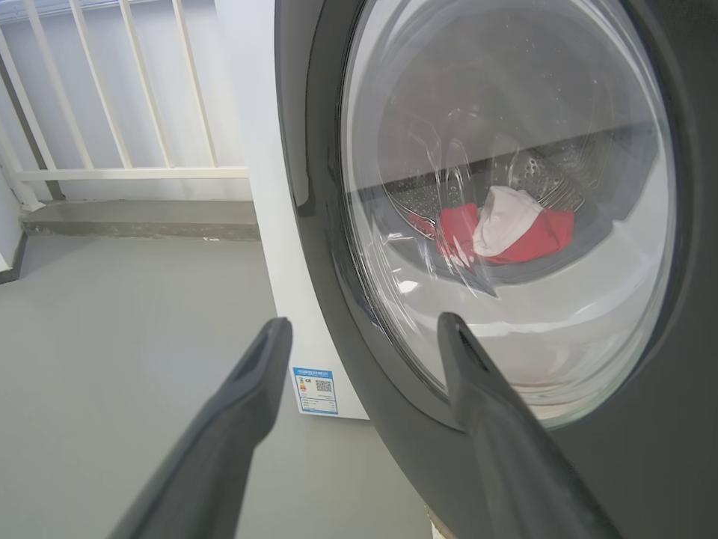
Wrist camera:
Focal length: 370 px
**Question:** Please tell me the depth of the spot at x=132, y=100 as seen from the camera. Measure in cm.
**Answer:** 112.4

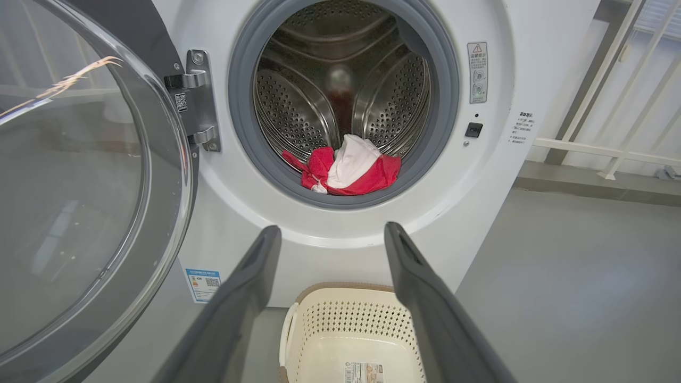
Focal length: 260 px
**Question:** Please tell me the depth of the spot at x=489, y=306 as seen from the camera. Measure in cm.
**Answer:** 65.3

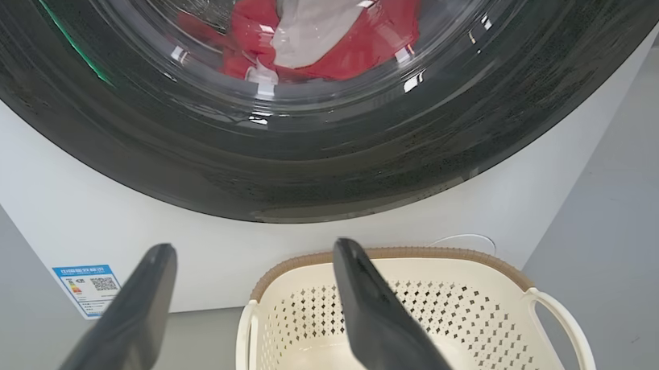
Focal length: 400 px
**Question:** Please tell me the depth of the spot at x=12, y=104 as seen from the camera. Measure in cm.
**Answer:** 23.8

